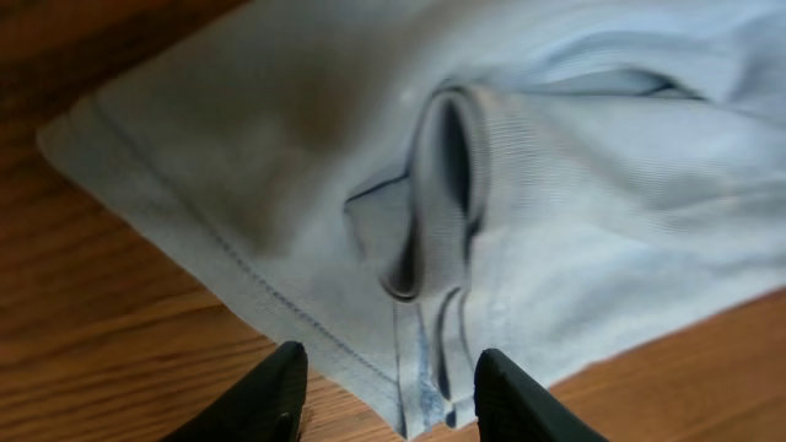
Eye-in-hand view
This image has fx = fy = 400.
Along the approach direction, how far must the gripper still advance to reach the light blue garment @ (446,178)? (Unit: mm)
About 32 mm.
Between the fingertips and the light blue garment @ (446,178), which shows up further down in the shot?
The fingertips.
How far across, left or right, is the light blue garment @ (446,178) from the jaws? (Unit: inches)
0.6 in to the right.
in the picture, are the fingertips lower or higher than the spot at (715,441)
Higher.
